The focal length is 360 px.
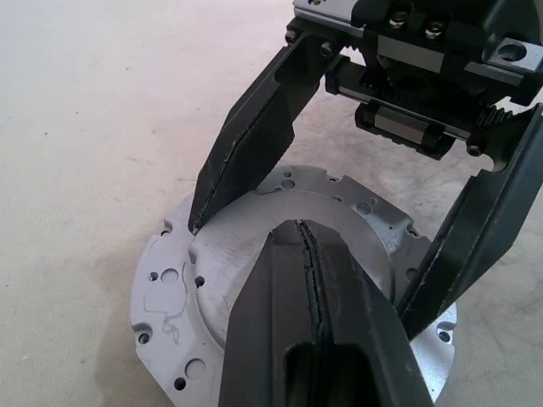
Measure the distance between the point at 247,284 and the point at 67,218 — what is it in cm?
10.2

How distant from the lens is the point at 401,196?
0.147 metres

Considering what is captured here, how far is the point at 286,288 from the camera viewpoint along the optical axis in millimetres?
66

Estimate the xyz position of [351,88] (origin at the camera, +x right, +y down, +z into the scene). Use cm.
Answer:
(2.7, -3.9, 12.1)

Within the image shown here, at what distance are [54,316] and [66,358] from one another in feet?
0.053

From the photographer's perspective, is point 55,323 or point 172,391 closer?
point 172,391

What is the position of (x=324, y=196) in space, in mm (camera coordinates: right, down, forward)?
(19, -3, 127)

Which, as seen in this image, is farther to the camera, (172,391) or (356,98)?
(356,98)

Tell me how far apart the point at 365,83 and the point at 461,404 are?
0.336 ft

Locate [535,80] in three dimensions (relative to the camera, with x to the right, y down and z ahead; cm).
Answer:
(6.5, -3.0, 8.7)

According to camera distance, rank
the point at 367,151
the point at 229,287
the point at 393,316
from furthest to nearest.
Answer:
the point at 367,151
the point at 229,287
the point at 393,316

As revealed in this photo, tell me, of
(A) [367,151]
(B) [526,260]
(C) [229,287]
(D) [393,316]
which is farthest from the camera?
(A) [367,151]

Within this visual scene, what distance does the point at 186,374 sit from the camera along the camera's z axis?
0.295 feet

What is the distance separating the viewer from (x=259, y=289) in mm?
71

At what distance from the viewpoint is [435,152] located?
4.58 inches

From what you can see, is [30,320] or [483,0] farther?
[30,320]

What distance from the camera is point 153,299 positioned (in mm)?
103

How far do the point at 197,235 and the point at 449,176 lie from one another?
0.113m

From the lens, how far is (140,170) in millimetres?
162

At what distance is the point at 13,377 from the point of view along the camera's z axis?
0.105 meters

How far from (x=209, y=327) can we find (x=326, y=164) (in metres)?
0.091

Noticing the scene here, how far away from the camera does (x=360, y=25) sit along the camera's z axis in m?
0.103

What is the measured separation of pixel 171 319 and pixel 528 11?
124mm
